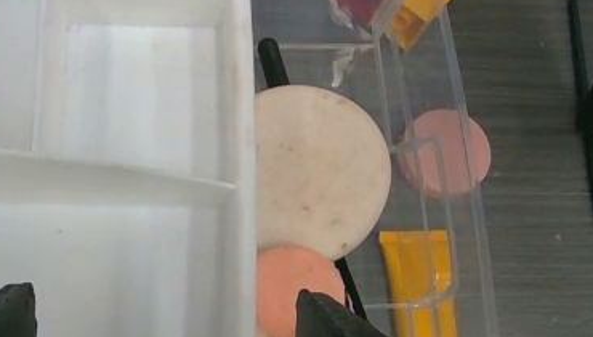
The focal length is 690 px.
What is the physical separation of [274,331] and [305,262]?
0.034 m

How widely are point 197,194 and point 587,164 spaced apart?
35.5 cm

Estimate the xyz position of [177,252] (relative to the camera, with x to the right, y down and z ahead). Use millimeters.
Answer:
(-37, 26, 210)

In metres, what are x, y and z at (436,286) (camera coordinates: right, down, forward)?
(0.081, 0.071, 0.430)

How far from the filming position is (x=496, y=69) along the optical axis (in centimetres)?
49.5

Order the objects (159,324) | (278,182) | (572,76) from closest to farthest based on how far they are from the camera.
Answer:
(159,324), (278,182), (572,76)

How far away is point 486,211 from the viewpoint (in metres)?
0.463

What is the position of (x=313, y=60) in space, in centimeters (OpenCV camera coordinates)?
(0.9, -7.0, 46.5)

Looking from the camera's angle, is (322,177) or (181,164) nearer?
(181,164)

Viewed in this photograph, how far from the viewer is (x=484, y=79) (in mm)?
491

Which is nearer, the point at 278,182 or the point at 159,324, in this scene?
the point at 159,324

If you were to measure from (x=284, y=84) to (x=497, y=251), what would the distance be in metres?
0.185

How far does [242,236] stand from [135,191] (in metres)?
0.035

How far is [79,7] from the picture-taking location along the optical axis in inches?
8.63

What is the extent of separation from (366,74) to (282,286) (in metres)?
0.194

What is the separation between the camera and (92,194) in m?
0.199

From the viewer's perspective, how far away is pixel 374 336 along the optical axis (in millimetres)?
113

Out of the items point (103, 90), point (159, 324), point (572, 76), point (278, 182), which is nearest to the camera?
point (159, 324)

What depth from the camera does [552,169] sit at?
48.1 centimetres

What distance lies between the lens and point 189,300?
0.204 metres

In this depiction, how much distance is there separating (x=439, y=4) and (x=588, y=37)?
14.3 centimetres

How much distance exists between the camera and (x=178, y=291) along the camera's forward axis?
0.205 m
